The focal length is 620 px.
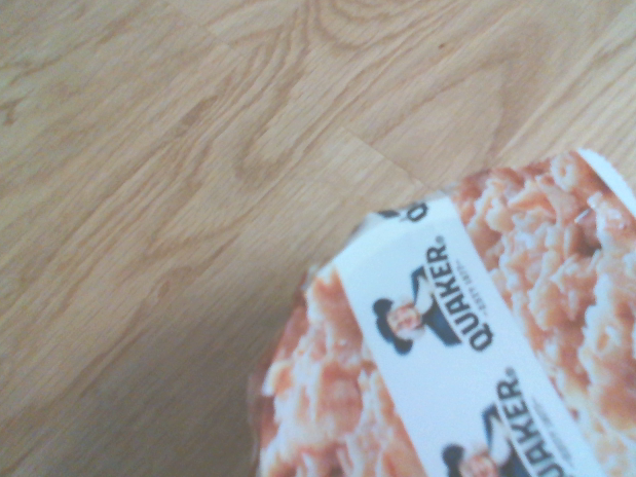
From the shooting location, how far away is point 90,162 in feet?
0.732

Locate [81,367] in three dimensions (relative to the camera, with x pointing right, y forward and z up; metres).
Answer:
(-0.073, 0.195, -0.040)

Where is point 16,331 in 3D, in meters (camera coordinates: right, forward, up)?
(-0.096, 0.200, -0.030)

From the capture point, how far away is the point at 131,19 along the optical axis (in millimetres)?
248

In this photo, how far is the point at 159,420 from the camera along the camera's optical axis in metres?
0.187

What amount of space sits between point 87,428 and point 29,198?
8.4 centimetres

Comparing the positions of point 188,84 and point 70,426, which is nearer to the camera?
point 70,426

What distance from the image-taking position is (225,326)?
0.645 feet

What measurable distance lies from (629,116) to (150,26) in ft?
0.591

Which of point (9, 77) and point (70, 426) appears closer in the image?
point (70, 426)

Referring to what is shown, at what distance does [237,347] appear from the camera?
0.635ft

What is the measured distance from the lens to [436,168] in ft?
0.699

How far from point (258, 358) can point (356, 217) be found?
5.6cm

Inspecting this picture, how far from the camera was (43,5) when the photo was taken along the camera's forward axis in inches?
10.02

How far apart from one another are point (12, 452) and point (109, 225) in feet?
0.247

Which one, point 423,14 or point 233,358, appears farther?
point 423,14

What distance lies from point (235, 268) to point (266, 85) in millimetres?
73

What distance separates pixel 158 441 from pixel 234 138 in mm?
104

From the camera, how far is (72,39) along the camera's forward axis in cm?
24.6

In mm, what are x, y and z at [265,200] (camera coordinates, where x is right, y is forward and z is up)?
(-18, 213, 13)

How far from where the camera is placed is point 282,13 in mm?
244
